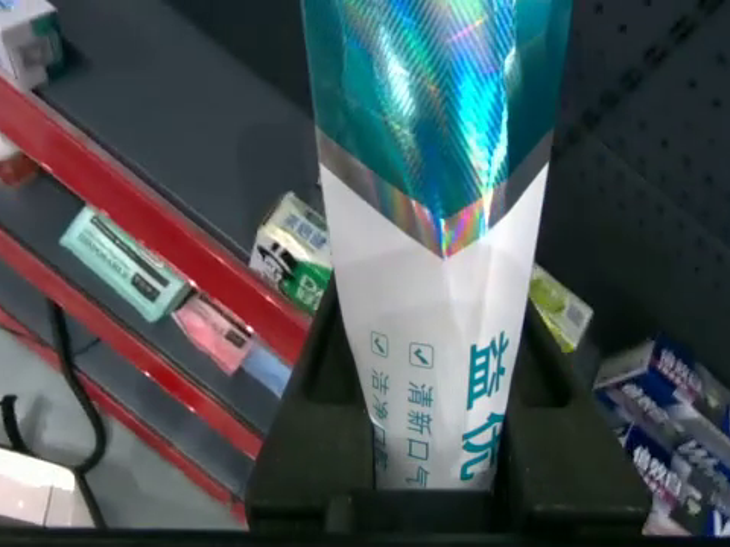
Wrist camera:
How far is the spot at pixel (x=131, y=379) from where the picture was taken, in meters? The depth is 1.011 m.
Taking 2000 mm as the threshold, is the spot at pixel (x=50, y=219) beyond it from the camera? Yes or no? no
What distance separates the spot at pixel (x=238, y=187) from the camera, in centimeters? Approximately 36.0 cm.
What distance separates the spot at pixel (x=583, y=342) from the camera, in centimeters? Close to 42.5 cm.
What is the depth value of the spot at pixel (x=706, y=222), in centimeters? 45.5 cm.
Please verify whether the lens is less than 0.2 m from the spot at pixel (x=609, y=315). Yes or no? no
